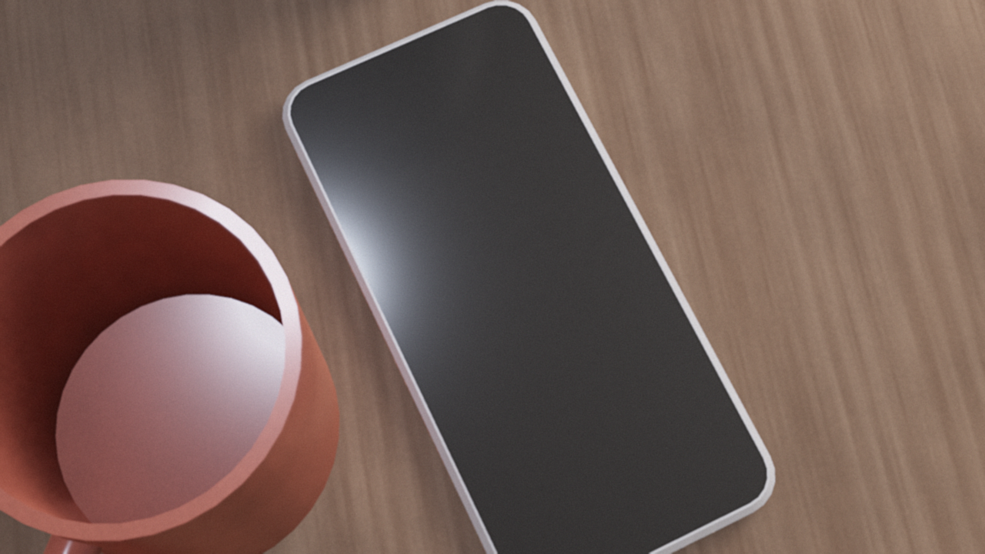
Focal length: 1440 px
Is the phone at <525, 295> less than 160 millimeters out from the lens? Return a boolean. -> false
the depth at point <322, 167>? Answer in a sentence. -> It's roughly 349 millimeters from the lens.
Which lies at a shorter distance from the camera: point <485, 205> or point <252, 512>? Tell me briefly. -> Closer: point <252, 512>
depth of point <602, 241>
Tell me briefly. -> Around 345 millimeters.
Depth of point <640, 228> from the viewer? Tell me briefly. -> 346 millimeters.
